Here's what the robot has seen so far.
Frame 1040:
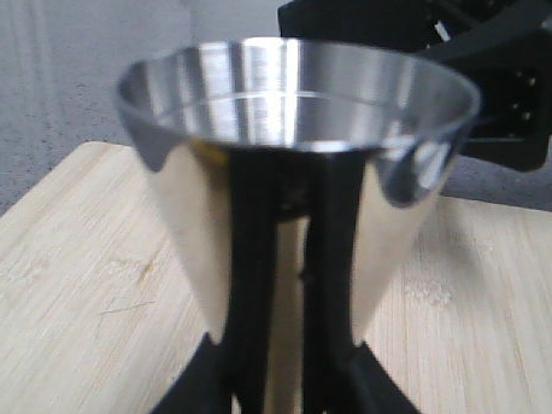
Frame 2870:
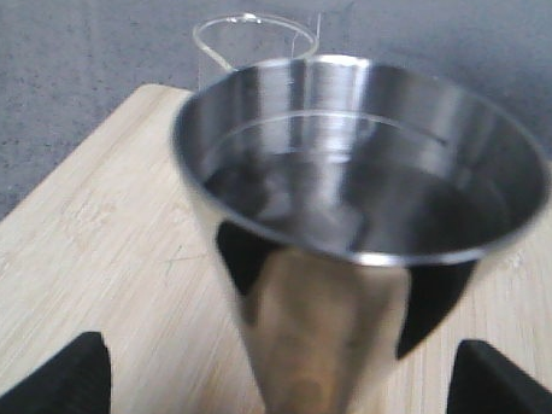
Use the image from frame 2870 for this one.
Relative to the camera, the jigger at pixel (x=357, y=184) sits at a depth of 5.0 in.
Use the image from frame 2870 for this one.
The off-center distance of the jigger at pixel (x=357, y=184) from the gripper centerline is 0.6 in to the right.
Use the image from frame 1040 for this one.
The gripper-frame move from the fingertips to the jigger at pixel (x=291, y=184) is 0.0 in to the right, 2.1 in up and 1.5 in back.
